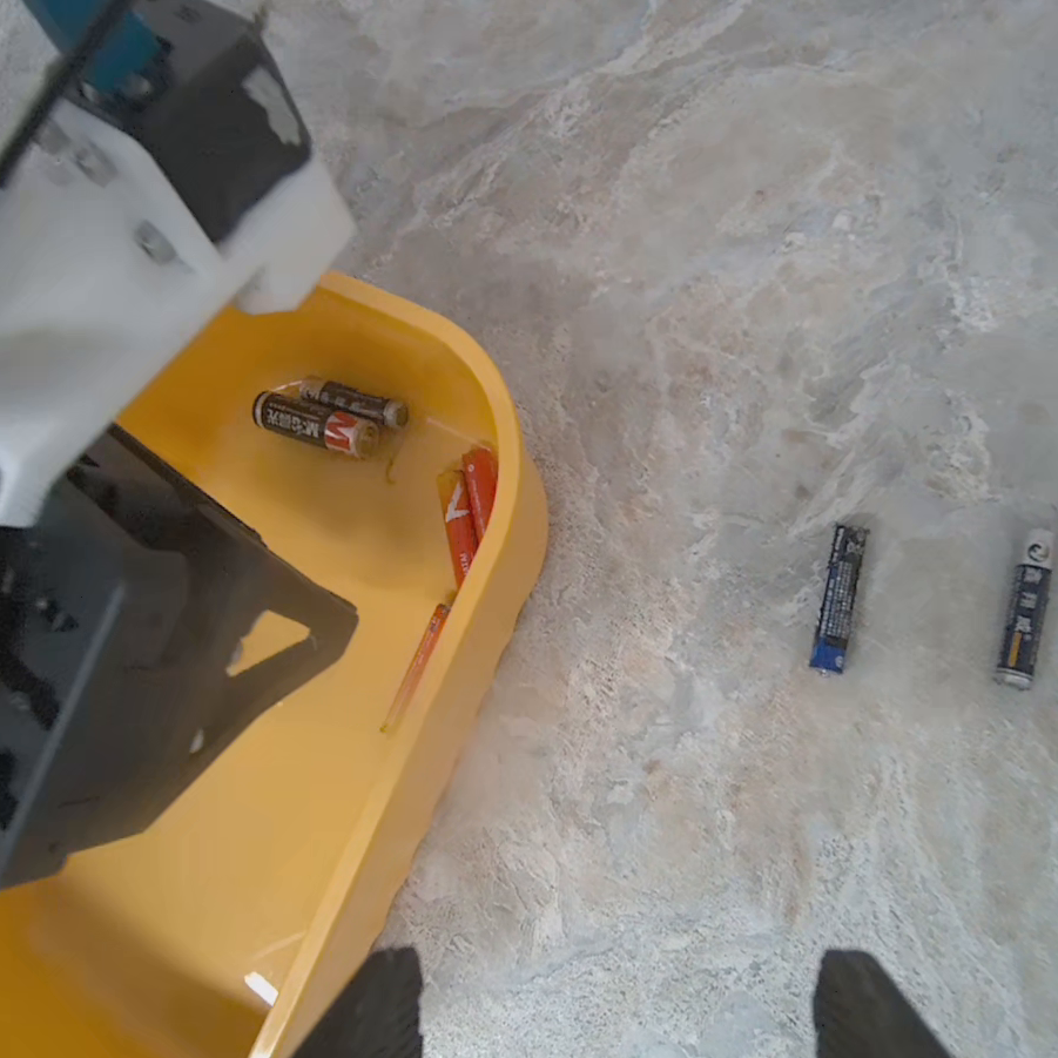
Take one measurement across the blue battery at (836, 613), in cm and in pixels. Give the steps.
Physical span ~ 4.2 cm
Opposite edges: (826, 671), (853, 526)
Span in pixels = sqrt((853 - 826)**2 + (671 - 526)**2) = 147 px
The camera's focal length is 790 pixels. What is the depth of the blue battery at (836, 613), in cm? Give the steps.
Distance = focal length * physical span / span in pixels = 790 * 4.2 / 147 = 22.6 cm
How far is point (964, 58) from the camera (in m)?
0.27
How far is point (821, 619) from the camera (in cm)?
23.8
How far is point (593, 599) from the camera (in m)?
0.27
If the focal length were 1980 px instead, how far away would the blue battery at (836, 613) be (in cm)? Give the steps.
Distance = focal length * physical span / span in pixels = 1980 * 4.2 / 147 = 56.6 cm
